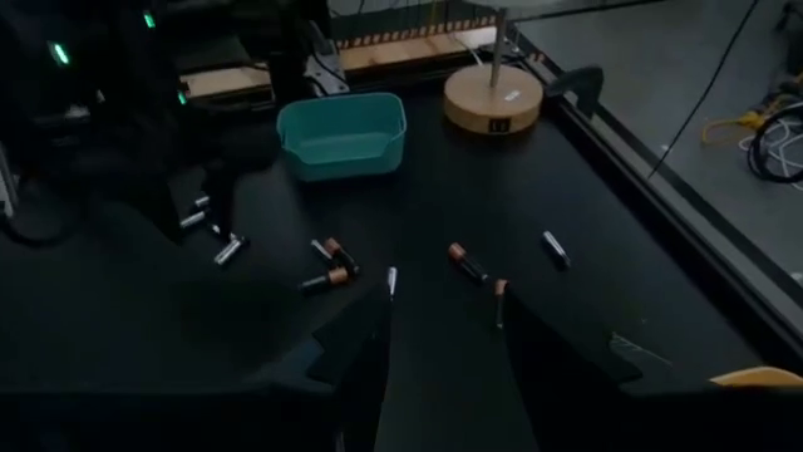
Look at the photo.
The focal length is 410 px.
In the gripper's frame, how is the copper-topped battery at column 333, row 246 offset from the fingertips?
left 8.7 centimetres, down 11.3 centimetres, forward 29.8 centimetres
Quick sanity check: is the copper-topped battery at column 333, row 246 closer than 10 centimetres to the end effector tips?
no
